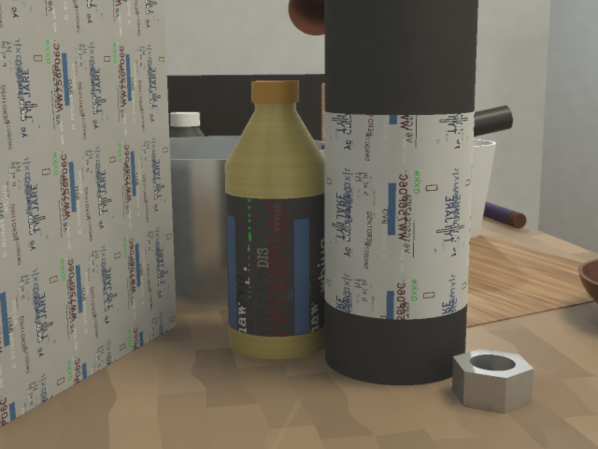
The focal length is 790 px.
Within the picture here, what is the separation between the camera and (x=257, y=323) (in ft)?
1.621

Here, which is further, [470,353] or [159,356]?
[159,356]

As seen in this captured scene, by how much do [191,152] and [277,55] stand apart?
3.044 m

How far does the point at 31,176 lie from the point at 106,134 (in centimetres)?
7.0

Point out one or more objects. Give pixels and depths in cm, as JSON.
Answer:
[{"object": "nut", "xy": [491, 383], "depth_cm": 41.9}, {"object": "bottle", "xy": [276, 231], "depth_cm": 48.0}]

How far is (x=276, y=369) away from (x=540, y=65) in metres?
3.332

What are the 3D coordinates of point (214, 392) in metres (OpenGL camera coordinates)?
(-0.048, -0.096, -0.449)

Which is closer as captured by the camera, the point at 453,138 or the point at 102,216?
the point at 453,138

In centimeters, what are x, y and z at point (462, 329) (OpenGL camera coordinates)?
(9.8, -6.3, -47.1)

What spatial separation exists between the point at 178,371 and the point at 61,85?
0.182 metres

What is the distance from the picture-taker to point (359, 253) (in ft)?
1.467

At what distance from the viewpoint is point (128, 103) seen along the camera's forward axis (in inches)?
19.30

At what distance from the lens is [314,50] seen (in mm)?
3683

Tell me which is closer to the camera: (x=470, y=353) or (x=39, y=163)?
(x=39, y=163)

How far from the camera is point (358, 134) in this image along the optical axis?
435 millimetres

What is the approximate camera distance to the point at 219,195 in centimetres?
57.8

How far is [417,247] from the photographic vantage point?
0.439 meters

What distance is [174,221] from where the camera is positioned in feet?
1.915
